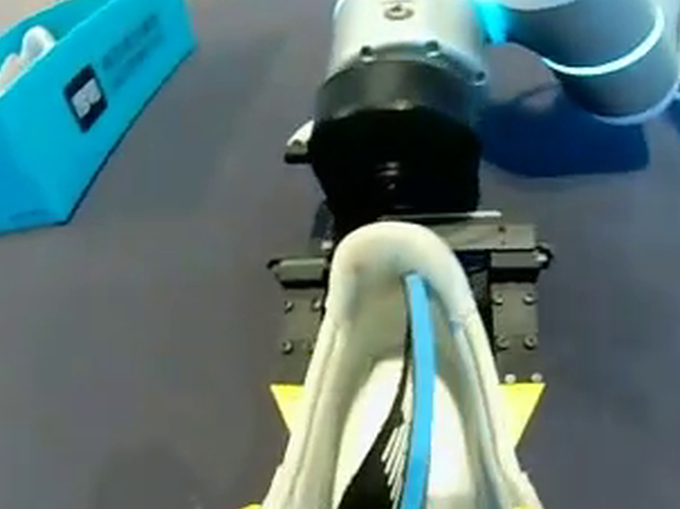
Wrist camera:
Query: Quick one: depth of the surface at (268,133)?
Result: 42.8 cm
Query: What's the spatial distance between the surface at (43,187) and the surface at (499,207)?
Result: 38.1 cm
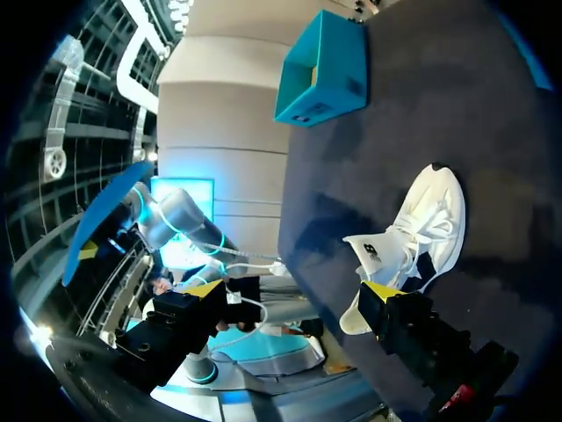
Query: Quick one: depth of the surface at (285,65)?
Result: 57.4 cm
Query: What's the spatial distance between the surface at (418,274) and the surface at (173,123)?
Result: 200.5 cm
